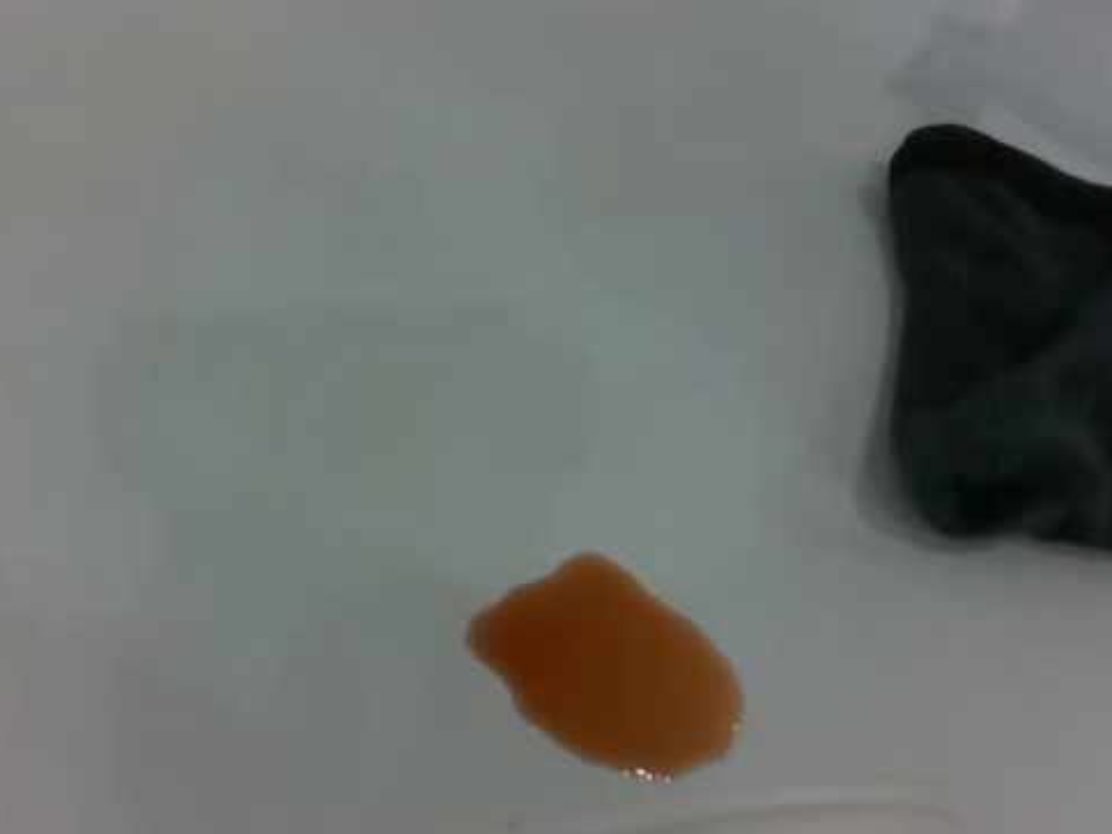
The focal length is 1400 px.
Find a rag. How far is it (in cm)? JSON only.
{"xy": [1032, 371], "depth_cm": 28.8}
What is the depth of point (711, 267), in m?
0.329
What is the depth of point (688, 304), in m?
0.320
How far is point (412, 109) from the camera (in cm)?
34.4
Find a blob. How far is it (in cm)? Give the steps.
Location: (607, 665)
Edges: (510, 593), (720, 757)
Span in the image = sqrt((720 - 510)^2 + (757 - 593)^2) = 266 px
True span: about 4.8 cm
Depth = focal length * true span / span in the image = 1400 * 4.8 / 266 = 25.3 cm
